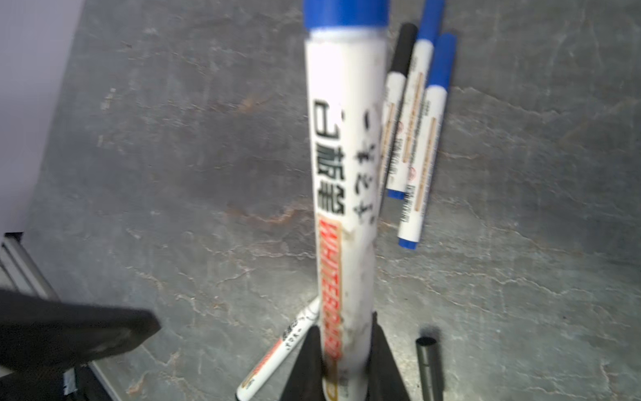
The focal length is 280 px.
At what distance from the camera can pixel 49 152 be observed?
19.26 inches

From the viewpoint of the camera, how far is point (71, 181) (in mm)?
445

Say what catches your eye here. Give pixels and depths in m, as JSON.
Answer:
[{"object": "blue-capped pen", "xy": [345, 169], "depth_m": 0.048}]

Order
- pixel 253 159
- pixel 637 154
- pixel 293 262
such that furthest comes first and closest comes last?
1. pixel 253 159
2. pixel 293 262
3. pixel 637 154

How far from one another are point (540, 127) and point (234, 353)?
0.297 m

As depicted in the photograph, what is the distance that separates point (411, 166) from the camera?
18.2 centimetres

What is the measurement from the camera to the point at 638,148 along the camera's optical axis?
0.435 ft

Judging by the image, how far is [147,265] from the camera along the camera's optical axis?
0.343 meters

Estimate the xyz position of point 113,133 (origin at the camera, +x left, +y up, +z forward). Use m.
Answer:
(0.279, 0.086, 0.394)

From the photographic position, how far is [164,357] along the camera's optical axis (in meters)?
0.319

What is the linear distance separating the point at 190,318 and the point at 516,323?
290mm

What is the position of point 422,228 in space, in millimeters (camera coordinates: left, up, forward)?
(-72, -18, 188)

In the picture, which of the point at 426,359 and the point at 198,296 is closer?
the point at 426,359

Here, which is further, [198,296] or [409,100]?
[198,296]

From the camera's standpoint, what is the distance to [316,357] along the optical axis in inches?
3.00

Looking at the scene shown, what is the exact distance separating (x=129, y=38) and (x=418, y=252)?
0.452 metres

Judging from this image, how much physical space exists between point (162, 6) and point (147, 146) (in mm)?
168

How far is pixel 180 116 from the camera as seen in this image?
0.325 m
